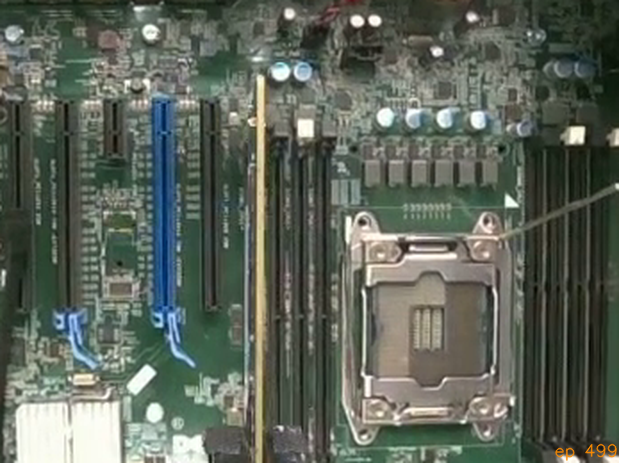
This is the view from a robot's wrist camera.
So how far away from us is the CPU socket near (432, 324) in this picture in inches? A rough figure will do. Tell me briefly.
Roughly 13 inches from the viewpoint.

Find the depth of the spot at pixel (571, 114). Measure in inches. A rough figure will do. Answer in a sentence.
It's 13 inches away.

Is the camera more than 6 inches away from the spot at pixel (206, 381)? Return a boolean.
true

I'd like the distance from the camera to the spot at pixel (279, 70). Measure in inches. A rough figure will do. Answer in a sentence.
It's roughly 12 inches from the lens.

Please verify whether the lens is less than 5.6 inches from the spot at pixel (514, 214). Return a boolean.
false

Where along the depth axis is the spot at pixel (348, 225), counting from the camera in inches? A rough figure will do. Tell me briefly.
12 inches, roughly.

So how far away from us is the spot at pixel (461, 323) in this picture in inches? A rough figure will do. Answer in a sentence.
It's roughly 13 inches from the lens.

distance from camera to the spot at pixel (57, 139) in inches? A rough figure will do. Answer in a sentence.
I'd say 11 inches.

